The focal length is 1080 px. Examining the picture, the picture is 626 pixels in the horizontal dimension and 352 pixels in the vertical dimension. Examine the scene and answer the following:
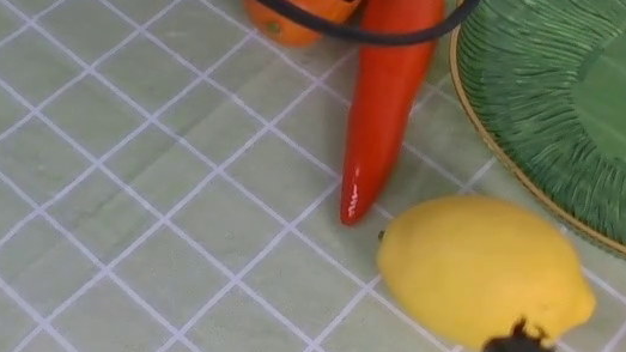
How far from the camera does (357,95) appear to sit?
1.829 feet

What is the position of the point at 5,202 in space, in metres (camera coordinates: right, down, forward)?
(-0.153, 0.014, 0.529)

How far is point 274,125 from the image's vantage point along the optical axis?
57.1 cm

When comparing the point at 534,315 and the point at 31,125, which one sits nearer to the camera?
the point at 534,315

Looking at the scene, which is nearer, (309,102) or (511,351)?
(511,351)

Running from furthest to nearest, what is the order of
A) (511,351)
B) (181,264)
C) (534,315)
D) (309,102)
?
(309,102)
(181,264)
(534,315)
(511,351)

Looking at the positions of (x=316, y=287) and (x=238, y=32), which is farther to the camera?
(x=238, y=32)

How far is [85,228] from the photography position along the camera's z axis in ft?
1.723

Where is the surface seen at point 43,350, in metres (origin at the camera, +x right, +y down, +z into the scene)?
(-0.123, 0.080, 0.488)

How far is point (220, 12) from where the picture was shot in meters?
0.611

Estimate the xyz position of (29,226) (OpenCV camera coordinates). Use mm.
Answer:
(-139, 25, 522)

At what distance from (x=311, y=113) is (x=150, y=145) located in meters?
0.087

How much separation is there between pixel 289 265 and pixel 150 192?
3.13 inches

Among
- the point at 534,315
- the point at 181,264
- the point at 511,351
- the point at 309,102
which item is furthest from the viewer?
the point at 309,102

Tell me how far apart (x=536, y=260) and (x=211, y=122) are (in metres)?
0.188

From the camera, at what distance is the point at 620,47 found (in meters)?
0.617

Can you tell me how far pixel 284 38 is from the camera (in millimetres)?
590

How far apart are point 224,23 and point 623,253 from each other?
241mm

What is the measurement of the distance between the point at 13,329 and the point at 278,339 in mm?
122

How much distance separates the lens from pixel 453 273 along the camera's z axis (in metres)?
0.467

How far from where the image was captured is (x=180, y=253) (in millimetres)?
522

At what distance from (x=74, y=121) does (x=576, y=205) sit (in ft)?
0.832

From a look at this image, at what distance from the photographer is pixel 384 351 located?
504 millimetres
